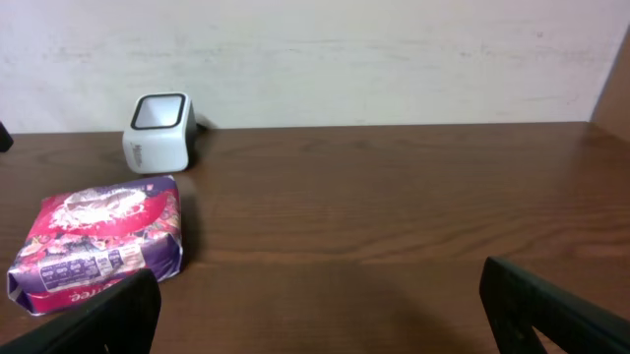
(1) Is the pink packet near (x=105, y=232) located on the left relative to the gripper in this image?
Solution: Yes
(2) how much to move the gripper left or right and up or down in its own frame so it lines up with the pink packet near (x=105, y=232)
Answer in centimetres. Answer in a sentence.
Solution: The alignment correction needed for the pink packet near (x=105, y=232) in the gripper's frame is 18 cm left and 9 cm down.
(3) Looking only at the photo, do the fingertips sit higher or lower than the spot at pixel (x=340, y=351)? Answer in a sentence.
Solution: The fingertips are higher in the photo.
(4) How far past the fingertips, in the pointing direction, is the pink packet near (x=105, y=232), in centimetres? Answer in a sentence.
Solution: The pink packet near (x=105, y=232) lies ahead of the gripper tips, along the gripper axis, by 16 cm.
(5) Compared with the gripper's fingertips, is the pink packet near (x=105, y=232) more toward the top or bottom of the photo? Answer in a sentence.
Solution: The pink packet near (x=105, y=232) is closer to the top edge than the gripper's fingertips.
